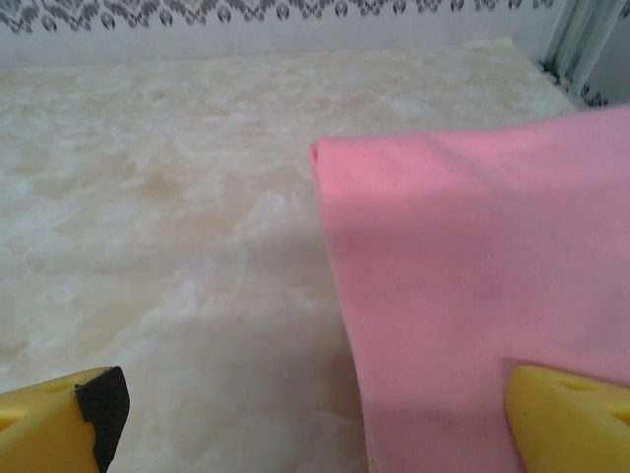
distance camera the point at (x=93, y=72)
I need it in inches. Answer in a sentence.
It's 15.9 inches away.

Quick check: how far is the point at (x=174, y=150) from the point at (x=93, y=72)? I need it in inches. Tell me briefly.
Roughly 7.6 inches in a straight line.

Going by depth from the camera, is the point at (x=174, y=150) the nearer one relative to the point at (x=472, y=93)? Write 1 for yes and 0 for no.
1

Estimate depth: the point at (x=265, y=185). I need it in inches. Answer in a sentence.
It's roughly 10.6 inches from the lens.

